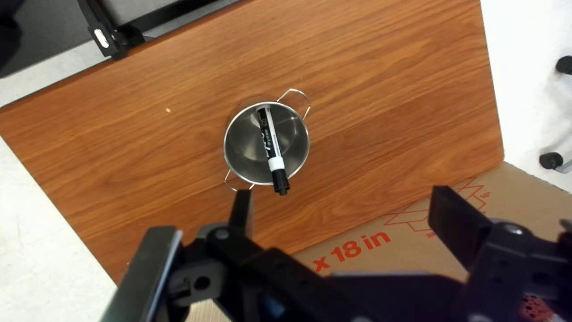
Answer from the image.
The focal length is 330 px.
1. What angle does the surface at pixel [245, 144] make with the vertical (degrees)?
82°
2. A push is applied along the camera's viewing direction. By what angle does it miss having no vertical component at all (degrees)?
68°
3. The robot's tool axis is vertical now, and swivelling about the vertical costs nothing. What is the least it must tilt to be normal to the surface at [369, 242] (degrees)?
88°
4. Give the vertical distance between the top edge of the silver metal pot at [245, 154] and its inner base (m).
0.062m
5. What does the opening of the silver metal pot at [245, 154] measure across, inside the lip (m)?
0.092m
